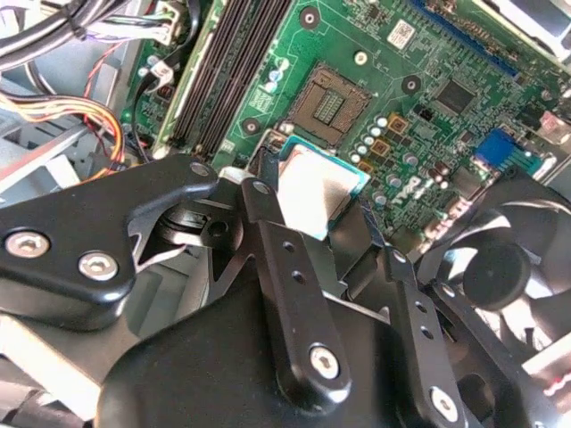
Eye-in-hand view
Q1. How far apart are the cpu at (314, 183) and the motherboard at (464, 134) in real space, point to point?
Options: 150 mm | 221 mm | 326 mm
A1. 150 mm

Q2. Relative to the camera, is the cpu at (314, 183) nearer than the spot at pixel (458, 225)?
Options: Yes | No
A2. Yes

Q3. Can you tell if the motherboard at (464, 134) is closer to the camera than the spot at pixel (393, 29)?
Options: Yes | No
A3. No

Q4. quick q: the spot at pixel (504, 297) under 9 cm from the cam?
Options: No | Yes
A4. No

